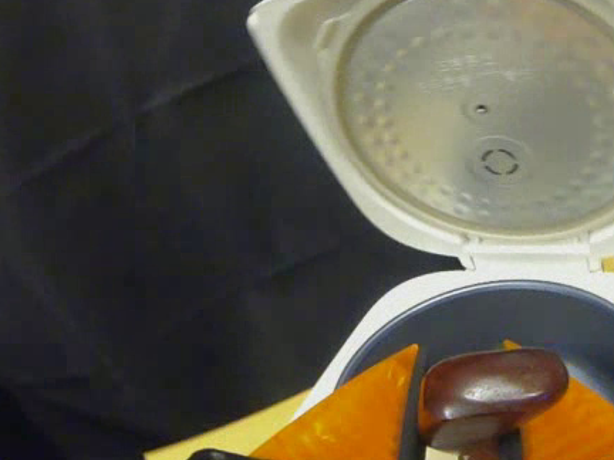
How much distance lies between point (603, 425) and the wooden spoon near (489, 393), point to point?
Answer:
~3.1 centimetres
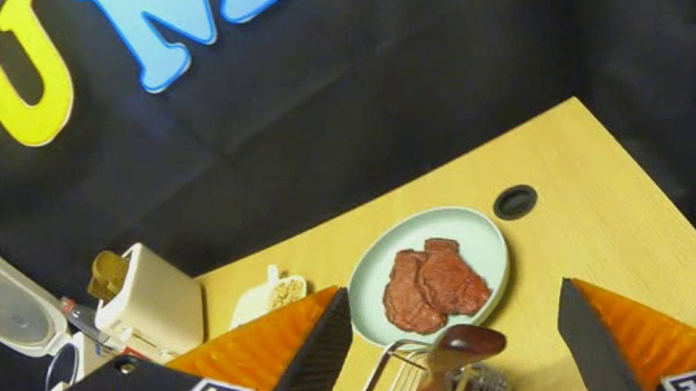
How much distance lies between point (649, 317) and the plate near (426, 252), point to point?
Answer:
~36.5 centimetres
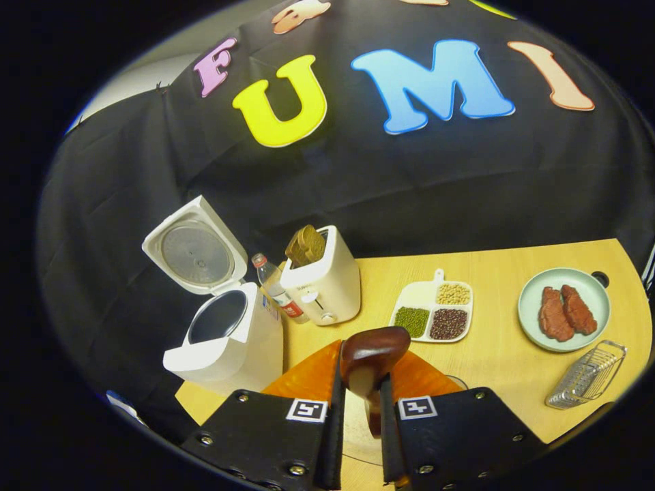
How much distance lies between the green plate near (538, 326) and the white toaster near (323, 284), point to point?
Answer:
~41.3 centimetres
